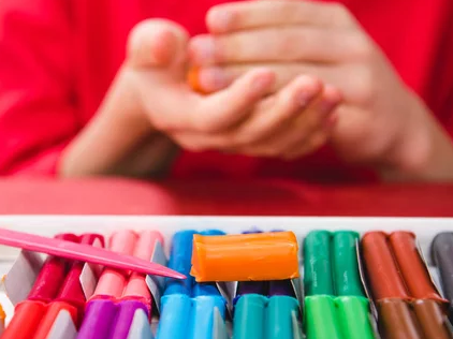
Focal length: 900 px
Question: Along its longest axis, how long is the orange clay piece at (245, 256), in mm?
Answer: Around 41 millimetres.

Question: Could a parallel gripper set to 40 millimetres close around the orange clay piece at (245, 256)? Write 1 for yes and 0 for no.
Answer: 1

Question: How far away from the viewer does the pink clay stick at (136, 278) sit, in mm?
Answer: Around 364 millimetres.

